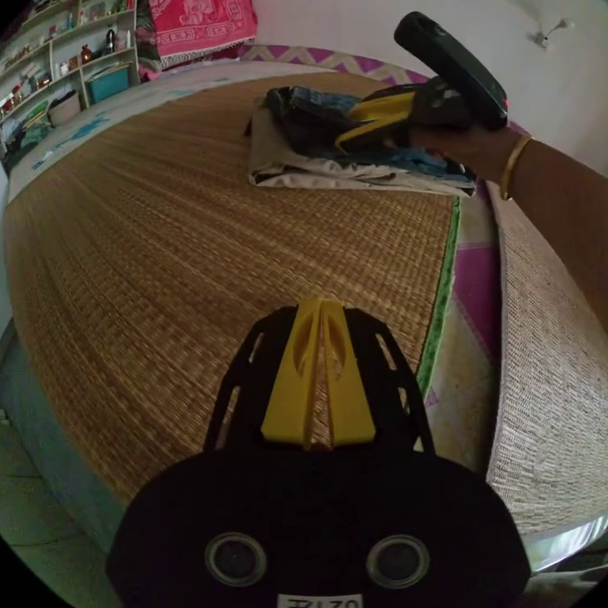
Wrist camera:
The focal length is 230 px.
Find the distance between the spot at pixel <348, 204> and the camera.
Roughly 30.4 cm from the viewpoint.
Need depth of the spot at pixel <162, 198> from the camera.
Its depth is about 29.0 cm.
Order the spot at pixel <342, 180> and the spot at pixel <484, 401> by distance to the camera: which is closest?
Closer: the spot at pixel <484, 401>
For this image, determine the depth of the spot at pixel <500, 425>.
Close to 18.1 cm.
